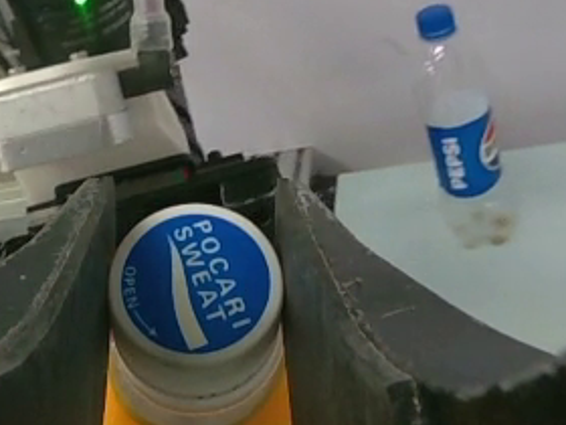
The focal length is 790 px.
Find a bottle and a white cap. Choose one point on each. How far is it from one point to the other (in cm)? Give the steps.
Bottle: at (453, 106), depth ~ 66.2 cm
White cap: at (199, 270), depth ~ 13.8 cm
Gap in the image plane ~ 21.1 cm
Depth gap = 66.2 - 13.8 = 52.4 cm
Distance = sqrt(gap in the image plane**2 + depth gap**2) = sqrt(21.1**2 + 52.4**2) = 56.5 cm
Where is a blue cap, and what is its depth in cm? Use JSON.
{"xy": [435, 25], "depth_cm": 64.1}
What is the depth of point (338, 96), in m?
0.917
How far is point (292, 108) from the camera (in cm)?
93.9
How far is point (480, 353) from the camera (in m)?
0.070
